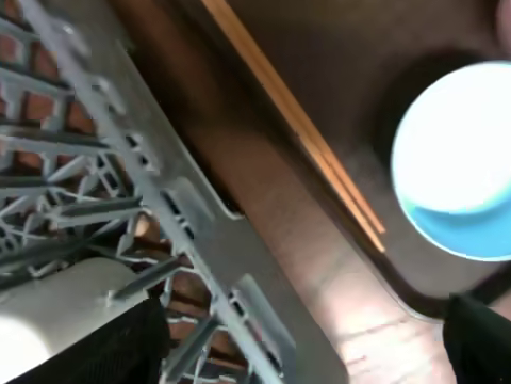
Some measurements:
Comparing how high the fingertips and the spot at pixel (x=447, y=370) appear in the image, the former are higher.
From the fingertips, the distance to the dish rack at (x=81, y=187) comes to 23.0 cm.
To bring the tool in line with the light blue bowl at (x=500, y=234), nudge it right.
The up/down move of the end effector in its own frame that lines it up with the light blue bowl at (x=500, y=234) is 5.5 cm down.
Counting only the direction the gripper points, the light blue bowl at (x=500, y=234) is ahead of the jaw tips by 12.6 cm.
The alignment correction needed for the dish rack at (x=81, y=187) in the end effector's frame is 16.1 cm left and 3.7 cm down.
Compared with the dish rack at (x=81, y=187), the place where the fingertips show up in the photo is lower.
